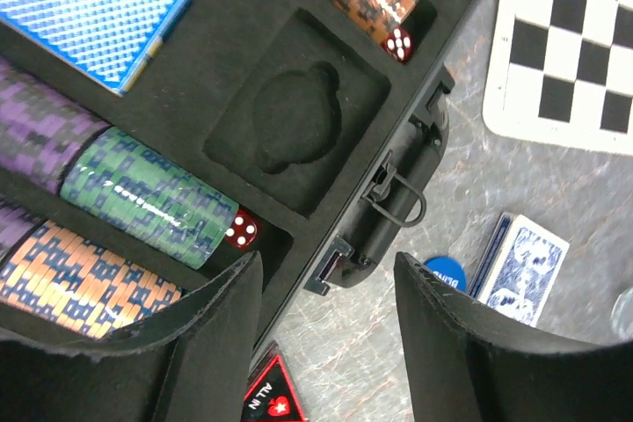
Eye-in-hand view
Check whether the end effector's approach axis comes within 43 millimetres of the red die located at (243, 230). No.
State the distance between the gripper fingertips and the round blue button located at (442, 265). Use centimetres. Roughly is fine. 18
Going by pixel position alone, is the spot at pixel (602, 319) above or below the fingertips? Below.
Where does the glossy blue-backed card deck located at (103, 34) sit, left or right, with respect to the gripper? left
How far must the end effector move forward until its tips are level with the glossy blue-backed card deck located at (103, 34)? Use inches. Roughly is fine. 3
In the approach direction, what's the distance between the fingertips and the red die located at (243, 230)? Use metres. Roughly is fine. 0.04
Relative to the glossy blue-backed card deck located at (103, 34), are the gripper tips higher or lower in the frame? Lower.
